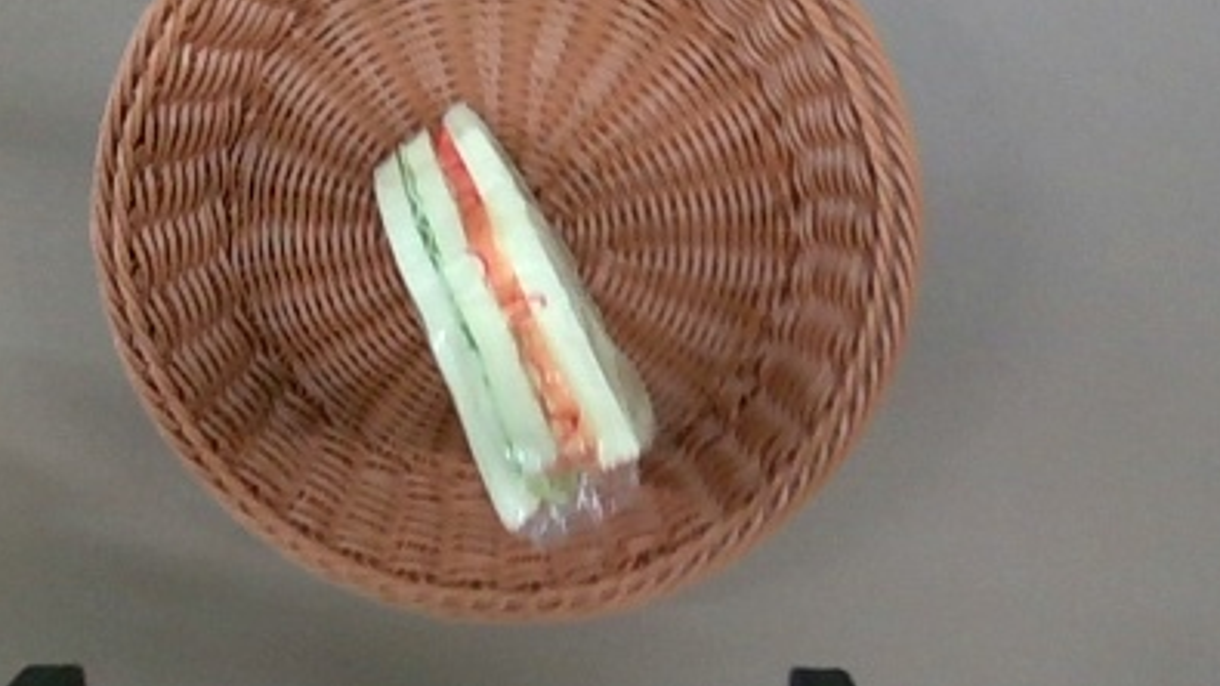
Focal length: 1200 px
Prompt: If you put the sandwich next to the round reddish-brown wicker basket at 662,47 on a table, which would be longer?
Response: The round reddish-brown wicker basket.

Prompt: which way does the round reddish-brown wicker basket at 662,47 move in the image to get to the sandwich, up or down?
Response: Down.

